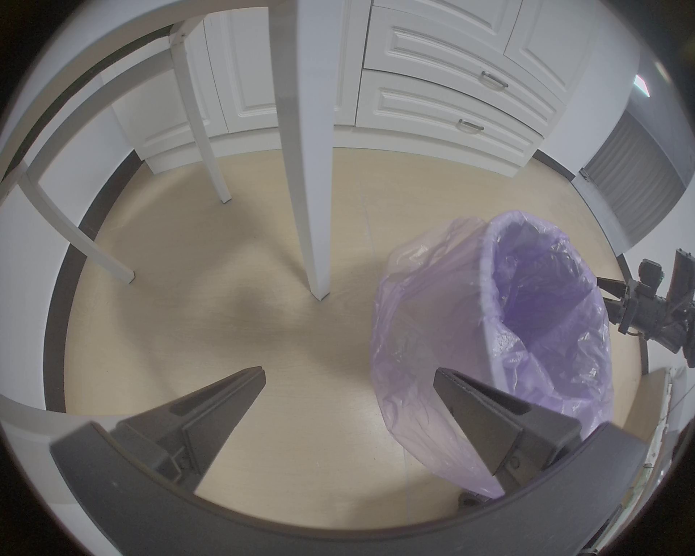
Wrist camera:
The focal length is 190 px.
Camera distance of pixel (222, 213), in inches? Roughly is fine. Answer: About 16 in.
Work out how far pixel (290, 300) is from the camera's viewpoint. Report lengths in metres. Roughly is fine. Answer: About 0.33 m.
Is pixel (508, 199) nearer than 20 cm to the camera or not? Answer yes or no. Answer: No.
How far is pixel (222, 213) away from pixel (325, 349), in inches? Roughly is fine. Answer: About 16 in.
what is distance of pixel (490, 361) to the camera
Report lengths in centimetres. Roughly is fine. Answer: About 8 cm.
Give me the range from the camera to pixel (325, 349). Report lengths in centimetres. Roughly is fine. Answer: About 30 cm.
